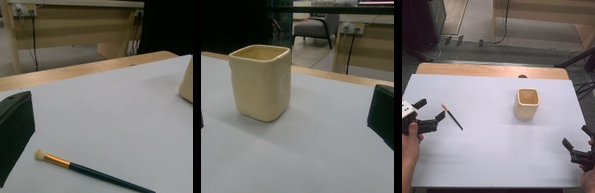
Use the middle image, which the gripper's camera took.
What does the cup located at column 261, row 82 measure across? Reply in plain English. My estimate is 0.10m.
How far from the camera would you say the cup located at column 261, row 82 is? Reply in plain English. Roughly 0.26m.
